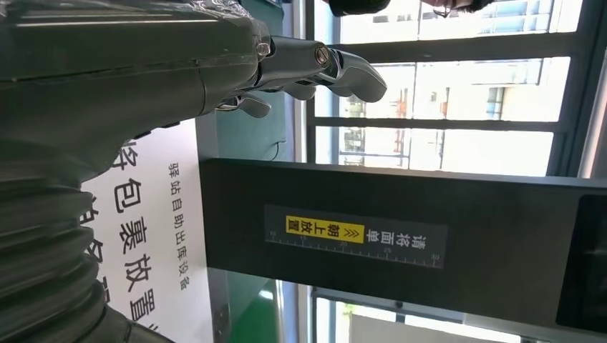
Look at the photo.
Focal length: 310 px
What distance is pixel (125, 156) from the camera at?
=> 9.2 inches
